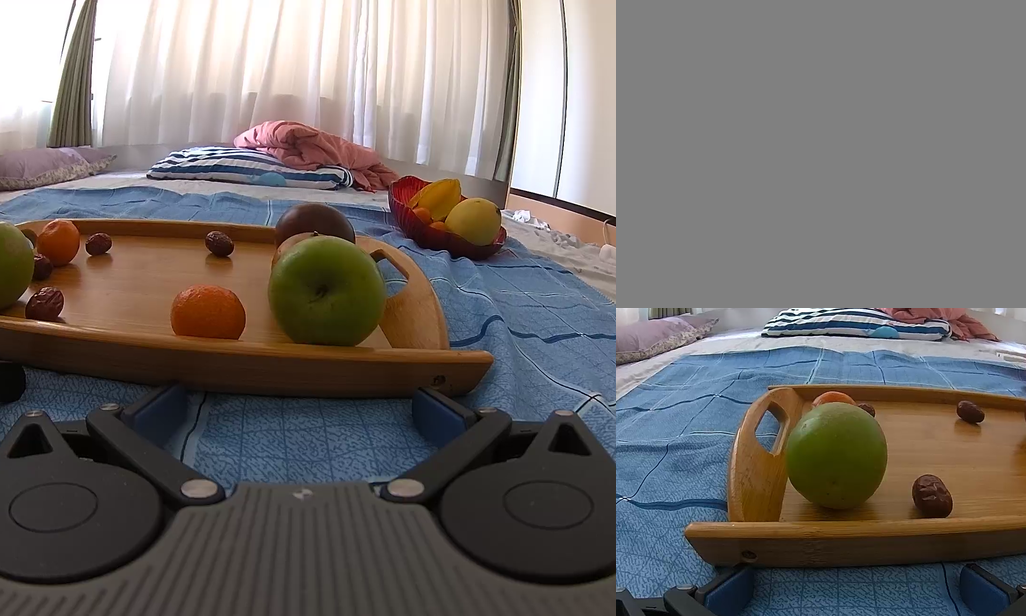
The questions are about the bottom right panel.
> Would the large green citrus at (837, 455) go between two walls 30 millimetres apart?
no
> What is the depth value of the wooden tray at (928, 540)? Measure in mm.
149
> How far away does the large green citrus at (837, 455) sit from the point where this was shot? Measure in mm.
160
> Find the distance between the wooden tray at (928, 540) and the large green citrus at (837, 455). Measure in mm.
62
